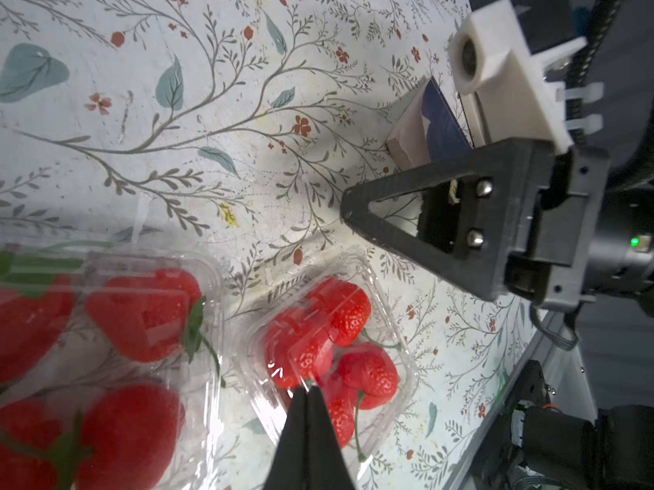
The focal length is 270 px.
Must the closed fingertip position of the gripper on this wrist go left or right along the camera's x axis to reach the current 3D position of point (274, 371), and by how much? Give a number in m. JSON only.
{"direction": "left", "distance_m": 0.022}

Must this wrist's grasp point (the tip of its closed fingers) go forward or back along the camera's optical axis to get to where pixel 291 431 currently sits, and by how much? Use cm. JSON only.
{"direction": "back", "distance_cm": 2.3}

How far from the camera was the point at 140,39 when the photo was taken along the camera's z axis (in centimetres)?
14.4

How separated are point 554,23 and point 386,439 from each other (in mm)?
256

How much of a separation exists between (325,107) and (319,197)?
0.074 meters

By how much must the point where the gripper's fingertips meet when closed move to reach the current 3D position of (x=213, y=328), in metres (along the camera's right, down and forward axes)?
(-0.056, -0.007, 0.054)

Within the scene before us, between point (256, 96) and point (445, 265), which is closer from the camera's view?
point (445, 265)

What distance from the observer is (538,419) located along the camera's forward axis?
313 mm

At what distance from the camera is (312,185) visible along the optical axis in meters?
0.207

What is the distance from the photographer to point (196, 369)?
0.462ft

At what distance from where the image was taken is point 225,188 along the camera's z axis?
163mm

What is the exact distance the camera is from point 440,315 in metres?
0.287

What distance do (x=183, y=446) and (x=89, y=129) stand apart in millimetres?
154

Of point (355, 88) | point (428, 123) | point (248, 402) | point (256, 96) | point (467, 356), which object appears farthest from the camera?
point (467, 356)

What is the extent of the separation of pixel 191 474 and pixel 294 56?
0.262m

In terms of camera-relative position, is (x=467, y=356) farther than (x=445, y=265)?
Yes

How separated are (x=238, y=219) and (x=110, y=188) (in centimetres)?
6.6

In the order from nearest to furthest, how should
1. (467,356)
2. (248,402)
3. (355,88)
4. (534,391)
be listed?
(248,402) < (355,88) < (467,356) < (534,391)

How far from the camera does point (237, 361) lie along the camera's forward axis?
0.155 meters

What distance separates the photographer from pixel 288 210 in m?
0.190

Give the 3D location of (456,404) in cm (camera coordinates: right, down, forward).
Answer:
(12.7, 14.8, 28.4)

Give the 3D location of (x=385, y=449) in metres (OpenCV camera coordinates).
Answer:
(0.044, 0.149, 0.218)

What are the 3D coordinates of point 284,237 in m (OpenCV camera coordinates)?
(-0.029, -0.005, 0.185)

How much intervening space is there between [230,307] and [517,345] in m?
0.394

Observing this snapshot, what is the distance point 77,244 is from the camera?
116mm

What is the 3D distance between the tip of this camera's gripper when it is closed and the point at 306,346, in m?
0.059
